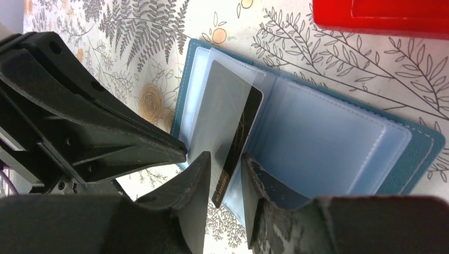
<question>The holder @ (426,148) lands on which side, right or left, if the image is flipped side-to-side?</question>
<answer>left</answer>
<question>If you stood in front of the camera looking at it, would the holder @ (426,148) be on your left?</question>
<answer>yes</answer>
